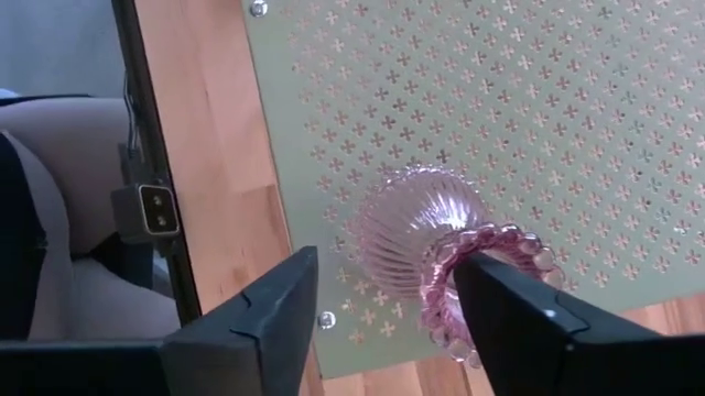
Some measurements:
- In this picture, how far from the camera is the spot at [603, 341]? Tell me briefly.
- Roughly 5.5 centimeters.
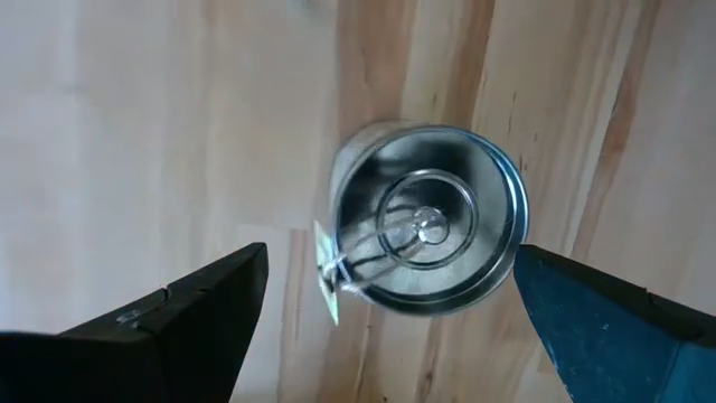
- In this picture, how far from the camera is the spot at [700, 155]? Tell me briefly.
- Roughly 23.9 centimeters.
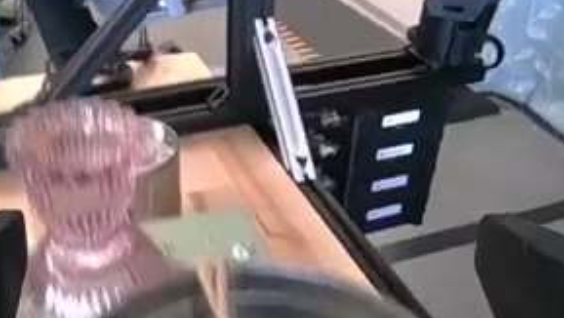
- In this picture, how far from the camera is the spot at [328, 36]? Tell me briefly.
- Roughly 280.0 centimeters.
